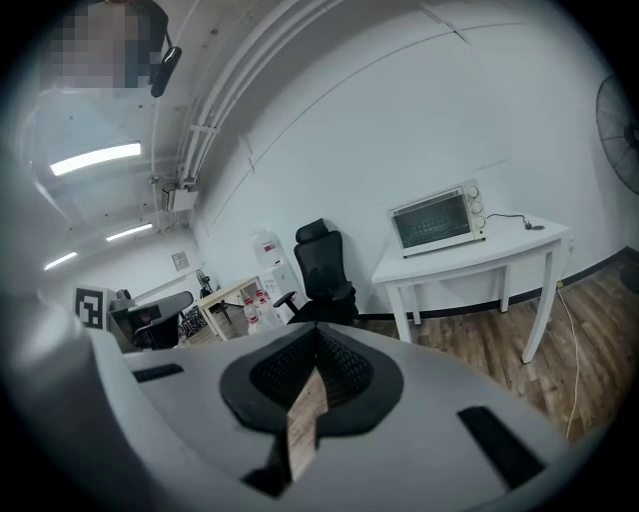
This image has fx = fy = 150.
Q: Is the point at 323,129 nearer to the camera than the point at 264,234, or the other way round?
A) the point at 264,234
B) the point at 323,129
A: B)
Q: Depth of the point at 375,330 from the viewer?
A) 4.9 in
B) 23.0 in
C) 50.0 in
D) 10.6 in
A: C)
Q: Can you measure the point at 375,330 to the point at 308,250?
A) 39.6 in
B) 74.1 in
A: A)
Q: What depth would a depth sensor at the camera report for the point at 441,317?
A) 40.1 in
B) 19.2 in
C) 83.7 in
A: A)
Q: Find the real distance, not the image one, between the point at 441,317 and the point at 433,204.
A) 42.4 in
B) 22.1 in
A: A)
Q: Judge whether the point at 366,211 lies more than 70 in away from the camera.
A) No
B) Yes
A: A)
